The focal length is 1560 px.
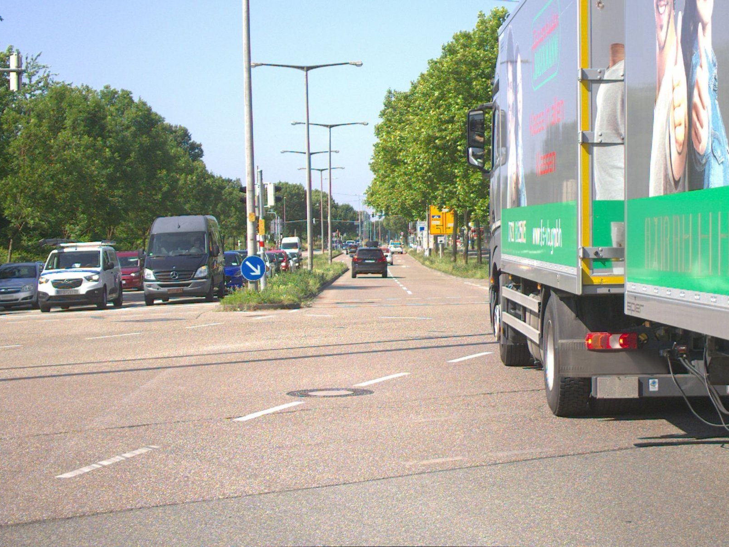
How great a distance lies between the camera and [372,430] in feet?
40.7

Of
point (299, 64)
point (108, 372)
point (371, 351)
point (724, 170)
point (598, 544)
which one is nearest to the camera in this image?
point (724, 170)

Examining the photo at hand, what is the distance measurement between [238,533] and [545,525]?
5.35 ft

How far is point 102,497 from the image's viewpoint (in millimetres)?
9665

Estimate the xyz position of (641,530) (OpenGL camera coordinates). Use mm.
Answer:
(1443, -1330, -8127)

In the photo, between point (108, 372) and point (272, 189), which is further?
point (272, 189)

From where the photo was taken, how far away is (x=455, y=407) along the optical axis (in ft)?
45.2

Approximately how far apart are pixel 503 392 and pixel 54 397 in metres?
4.46

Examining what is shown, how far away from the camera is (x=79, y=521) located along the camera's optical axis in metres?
8.90

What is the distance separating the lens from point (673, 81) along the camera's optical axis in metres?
8.04

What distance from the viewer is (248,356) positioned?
20.3 metres

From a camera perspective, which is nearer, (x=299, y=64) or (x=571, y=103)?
(x=571, y=103)

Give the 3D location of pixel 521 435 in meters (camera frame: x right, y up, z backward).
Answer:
(1.20, -1.23, -11.92)

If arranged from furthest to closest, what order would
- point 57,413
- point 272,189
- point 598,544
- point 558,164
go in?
point 272,189, point 57,413, point 558,164, point 598,544

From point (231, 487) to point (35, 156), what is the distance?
212 feet

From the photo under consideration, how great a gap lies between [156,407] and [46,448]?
2560 mm

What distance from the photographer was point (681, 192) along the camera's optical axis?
7804mm

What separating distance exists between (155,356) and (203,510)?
11.8m

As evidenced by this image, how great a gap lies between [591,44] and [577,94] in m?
0.39

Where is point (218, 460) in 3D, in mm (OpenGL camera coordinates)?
(-1029, -1307, -11010)

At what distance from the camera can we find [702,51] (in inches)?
293

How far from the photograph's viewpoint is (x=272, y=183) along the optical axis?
3991 centimetres

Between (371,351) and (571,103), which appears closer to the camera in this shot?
(571,103)
